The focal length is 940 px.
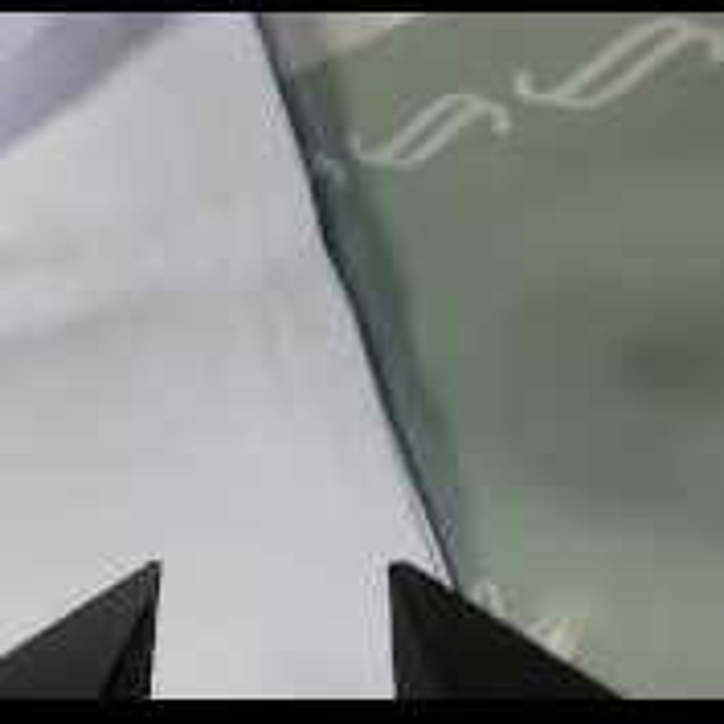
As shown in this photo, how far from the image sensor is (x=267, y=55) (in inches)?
7.67

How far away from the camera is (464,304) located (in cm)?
18.5

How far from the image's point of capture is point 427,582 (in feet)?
0.593

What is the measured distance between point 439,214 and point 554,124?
0.094ft

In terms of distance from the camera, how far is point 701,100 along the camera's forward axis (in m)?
0.146

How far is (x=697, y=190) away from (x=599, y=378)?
37mm

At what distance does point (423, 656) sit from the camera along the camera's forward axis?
0.167 m

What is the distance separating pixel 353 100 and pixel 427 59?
1.9cm

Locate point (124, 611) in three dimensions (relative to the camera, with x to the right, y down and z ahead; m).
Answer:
(-0.041, 0.044, 0.160)

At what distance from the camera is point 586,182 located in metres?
0.161

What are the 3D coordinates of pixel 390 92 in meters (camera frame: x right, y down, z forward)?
(0.005, -0.050, 0.178)

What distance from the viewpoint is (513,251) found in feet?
0.571

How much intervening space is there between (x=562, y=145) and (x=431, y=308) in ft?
0.139

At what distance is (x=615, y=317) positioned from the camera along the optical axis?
0.547 ft

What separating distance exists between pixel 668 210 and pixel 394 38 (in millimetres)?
58

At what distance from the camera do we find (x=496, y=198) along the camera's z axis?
0.172m

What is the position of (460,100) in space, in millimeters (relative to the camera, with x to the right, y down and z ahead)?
(17, -46, 170)
